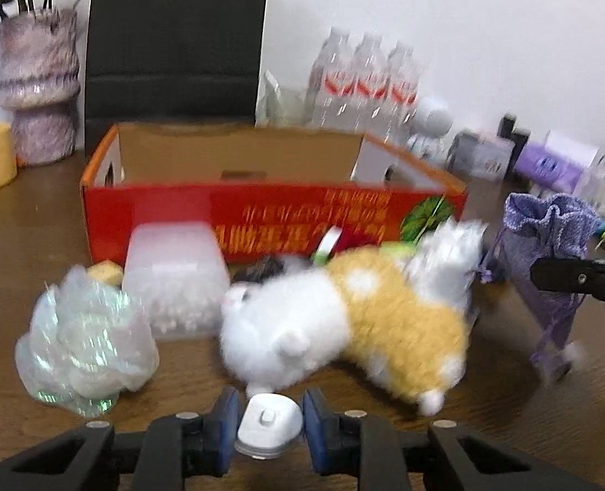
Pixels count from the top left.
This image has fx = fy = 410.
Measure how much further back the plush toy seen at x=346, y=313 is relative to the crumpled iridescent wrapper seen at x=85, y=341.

5.4 cm

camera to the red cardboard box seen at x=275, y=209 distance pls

31.6 cm

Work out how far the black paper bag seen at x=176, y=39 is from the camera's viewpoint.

51.6 cm

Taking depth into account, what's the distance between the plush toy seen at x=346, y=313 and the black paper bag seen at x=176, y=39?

49.0 cm

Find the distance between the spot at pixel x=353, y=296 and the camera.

22.1 cm

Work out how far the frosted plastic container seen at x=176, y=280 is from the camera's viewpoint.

22.9 cm

